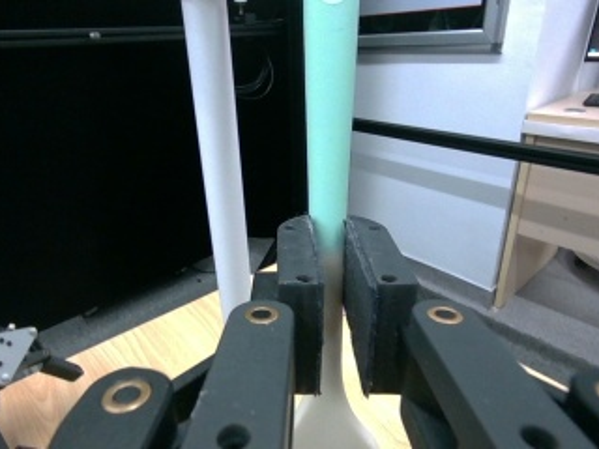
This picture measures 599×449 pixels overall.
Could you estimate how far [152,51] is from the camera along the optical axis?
1412 mm

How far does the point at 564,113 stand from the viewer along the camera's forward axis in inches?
48.98

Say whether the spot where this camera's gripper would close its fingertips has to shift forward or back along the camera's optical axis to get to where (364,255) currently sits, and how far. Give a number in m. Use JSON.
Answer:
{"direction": "back", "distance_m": 0.025}

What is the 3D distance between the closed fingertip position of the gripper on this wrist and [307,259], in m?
0.03

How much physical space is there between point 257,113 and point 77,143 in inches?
27.19

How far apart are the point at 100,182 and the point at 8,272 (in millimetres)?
415

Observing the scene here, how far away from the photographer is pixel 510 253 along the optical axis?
1497 millimetres

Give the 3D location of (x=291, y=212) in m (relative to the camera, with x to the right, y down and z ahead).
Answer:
(-0.041, -0.059, 1.977)

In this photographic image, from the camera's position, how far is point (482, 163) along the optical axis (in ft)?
4.73

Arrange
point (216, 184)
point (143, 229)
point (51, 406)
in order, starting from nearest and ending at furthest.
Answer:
1. point (216, 184)
2. point (51, 406)
3. point (143, 229)

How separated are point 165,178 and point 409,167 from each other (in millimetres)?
984

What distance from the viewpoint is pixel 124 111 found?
55.63 inches

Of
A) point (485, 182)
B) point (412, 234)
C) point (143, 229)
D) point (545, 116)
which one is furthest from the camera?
point (412, 234)

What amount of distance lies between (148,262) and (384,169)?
3.530 ft

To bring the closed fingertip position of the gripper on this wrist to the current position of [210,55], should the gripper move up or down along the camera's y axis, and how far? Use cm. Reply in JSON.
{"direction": "up", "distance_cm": 7.7}

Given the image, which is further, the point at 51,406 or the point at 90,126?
the point at 90,126

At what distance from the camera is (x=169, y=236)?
1.70 metres

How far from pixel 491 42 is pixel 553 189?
512mm

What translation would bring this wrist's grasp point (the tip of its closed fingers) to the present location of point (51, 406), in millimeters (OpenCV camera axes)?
(-307, 215, 372)

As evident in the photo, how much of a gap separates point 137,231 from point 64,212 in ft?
0.92

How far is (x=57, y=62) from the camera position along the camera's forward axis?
1230 millimetres

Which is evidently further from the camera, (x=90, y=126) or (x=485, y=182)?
(x=485, y=182)

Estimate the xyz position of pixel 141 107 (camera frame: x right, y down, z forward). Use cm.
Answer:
(-56.8, -42.0, 144.8)

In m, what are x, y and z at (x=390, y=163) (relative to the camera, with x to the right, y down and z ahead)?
(0.387, -0.260, 1.743)

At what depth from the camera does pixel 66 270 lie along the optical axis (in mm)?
1455

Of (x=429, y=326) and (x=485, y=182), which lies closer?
(x=429, y=326)

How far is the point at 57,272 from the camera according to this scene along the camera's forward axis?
1.43m
